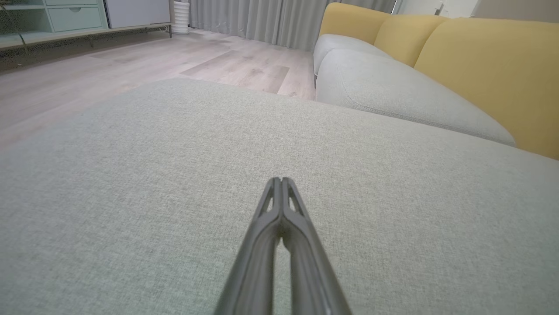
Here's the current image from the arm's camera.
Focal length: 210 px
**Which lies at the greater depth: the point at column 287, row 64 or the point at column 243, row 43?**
The point at column 243, row 43

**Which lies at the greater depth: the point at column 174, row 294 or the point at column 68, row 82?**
The point at column 68, row 82

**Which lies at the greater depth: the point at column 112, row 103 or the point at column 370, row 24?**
The point at column 370, row 24

